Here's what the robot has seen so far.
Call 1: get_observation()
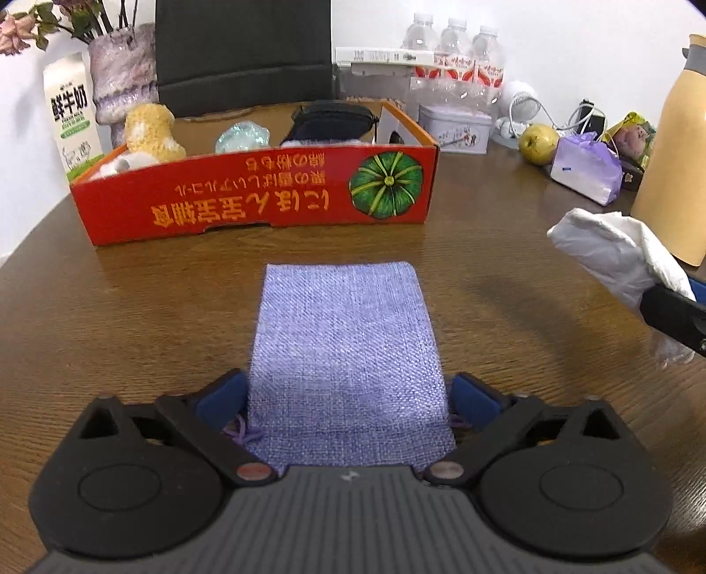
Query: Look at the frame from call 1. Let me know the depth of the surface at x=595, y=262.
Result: around 11.8 cm
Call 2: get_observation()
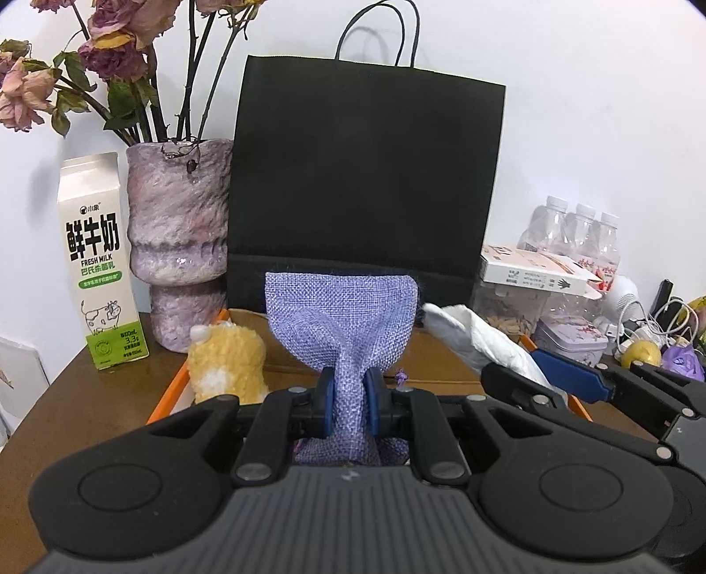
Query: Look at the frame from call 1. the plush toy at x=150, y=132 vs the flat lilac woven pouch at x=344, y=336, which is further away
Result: the plush toy
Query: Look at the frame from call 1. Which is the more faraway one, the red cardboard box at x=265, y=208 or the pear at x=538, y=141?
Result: the pear
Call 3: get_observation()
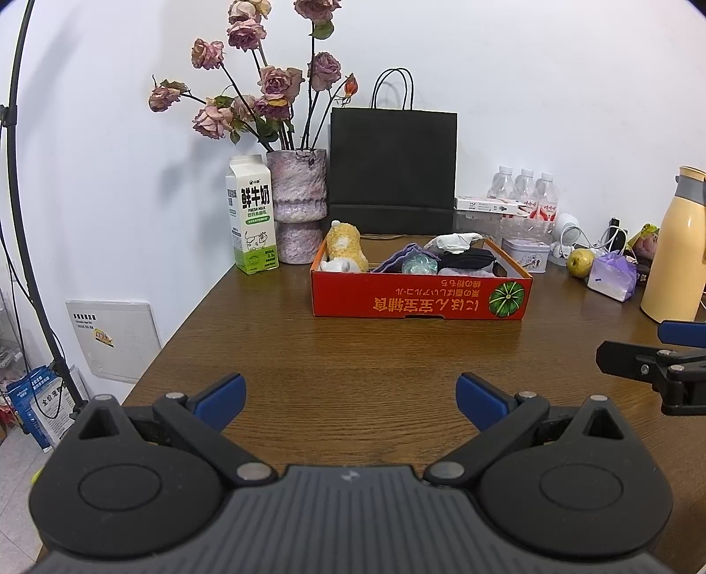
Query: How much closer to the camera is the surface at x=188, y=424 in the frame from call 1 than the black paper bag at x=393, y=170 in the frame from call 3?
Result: 54.0 cm
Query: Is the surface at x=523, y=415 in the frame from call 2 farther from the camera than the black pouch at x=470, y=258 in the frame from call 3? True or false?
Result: false
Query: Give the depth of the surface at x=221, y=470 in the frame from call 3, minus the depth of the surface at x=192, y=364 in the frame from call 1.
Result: -10.7 cm
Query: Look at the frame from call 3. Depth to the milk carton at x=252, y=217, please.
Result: around 60.2 cm
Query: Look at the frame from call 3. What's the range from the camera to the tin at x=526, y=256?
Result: around 65.1 cm
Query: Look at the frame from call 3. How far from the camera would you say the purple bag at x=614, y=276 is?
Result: around 52.8 cm
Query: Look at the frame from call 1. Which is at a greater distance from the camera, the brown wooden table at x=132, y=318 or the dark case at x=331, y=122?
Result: the dark case
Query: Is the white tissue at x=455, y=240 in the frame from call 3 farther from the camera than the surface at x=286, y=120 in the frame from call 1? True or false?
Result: true
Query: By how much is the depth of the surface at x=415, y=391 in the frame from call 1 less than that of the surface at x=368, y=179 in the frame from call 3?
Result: 47.3 cm
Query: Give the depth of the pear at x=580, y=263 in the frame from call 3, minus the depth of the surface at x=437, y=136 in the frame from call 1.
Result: 18.0 cm
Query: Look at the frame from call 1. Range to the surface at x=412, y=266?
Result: around 23.3 cm
